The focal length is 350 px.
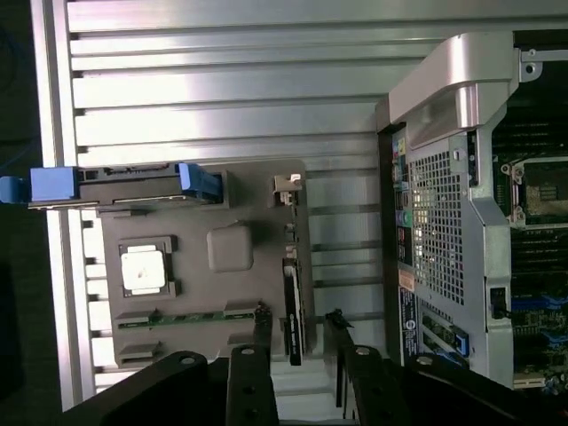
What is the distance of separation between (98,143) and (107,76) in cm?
7.2

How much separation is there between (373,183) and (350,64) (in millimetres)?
131

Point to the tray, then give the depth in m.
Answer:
(233, 200), 0.366 m

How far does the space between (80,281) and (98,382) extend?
0.11 metres

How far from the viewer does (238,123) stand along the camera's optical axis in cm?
37.6

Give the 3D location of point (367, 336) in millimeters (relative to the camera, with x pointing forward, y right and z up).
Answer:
(386, 94, -133)

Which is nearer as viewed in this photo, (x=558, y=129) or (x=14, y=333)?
(x=558, y=129)

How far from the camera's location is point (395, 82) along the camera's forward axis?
37.9cm

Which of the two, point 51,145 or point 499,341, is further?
point 51,145

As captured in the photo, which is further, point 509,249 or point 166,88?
point 166,88

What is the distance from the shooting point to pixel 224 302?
0.38 metres

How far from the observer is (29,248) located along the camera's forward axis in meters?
1.27

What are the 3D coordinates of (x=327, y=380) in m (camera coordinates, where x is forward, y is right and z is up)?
(0.388, 0.050, -0.182)

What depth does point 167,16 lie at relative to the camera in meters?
0.37

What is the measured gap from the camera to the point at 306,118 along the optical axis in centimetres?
37.8

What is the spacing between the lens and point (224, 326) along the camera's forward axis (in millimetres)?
374

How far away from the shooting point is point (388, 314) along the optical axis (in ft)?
1.23

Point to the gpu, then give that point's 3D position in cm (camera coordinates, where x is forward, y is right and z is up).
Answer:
(292,288), at (30.2, 0.8, -6.2)

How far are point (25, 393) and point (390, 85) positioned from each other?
161.1cm
